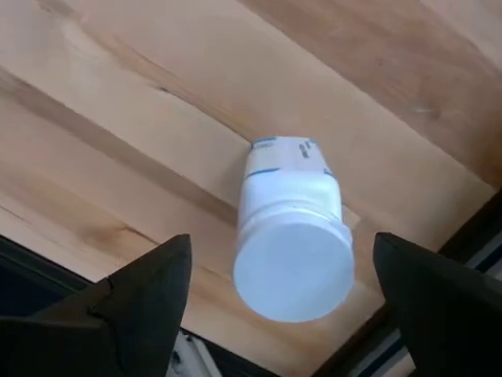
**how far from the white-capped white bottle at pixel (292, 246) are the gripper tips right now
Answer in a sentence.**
The gap is 0.7 cm.

